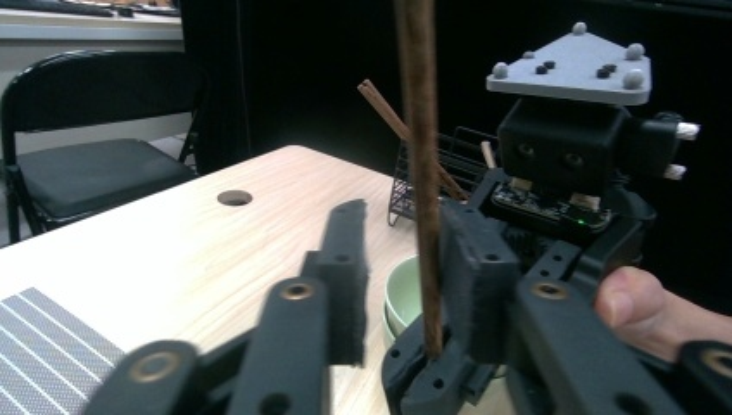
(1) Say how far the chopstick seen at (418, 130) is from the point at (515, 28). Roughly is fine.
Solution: approx. 41 inches
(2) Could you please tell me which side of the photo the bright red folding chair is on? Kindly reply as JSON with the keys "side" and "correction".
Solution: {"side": "left", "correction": "The folding chair is black, not bright red."}
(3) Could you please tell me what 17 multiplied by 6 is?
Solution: 17 multiplied by 6 is 102.
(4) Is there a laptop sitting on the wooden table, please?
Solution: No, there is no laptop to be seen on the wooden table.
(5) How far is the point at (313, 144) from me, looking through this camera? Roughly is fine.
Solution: approx. 59 inches
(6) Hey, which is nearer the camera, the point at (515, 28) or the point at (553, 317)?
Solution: the point at (553, 317)
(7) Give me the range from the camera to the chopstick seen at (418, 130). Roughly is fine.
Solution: approx. 3 inches
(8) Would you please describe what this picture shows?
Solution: Dark gripper fingers are in the foreground by a thin brown stick, with another gripper-like device, a hand, light green bowls and a black wire rack at a light wooden table, and a folding chair in the background.
